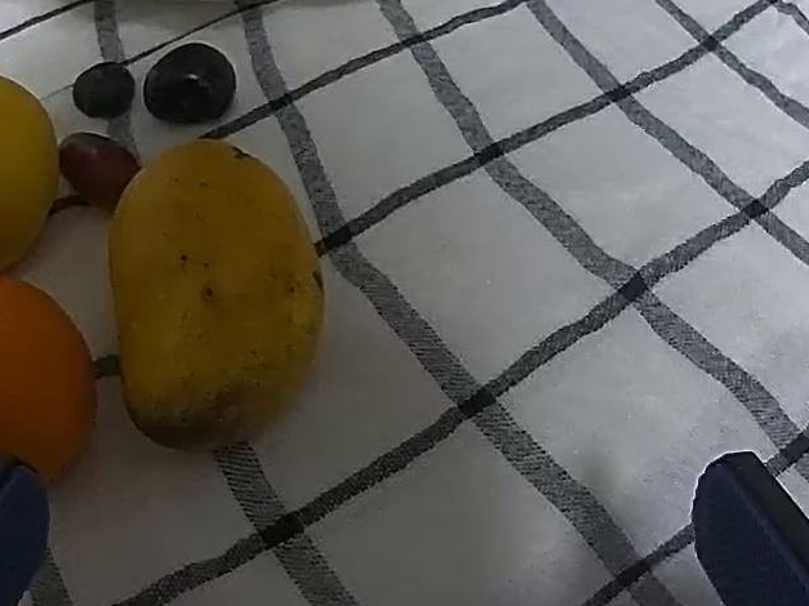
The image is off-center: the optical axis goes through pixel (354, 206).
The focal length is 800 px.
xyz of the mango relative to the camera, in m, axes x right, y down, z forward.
(-0.032, 0.013, 0.165)
